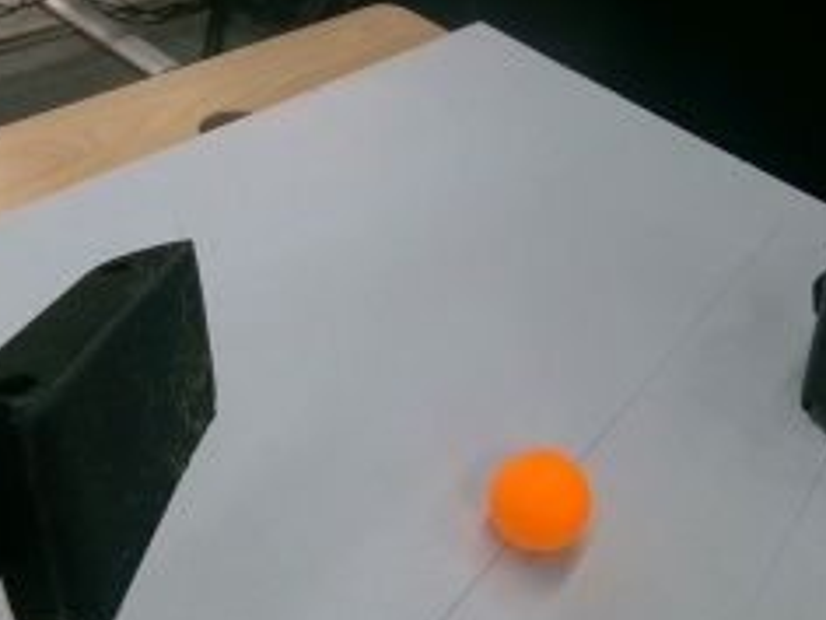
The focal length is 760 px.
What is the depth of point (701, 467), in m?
0.36
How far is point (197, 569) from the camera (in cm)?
27.7
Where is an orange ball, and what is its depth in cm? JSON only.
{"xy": [540, 488], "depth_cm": 28.6}
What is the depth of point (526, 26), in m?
1.51
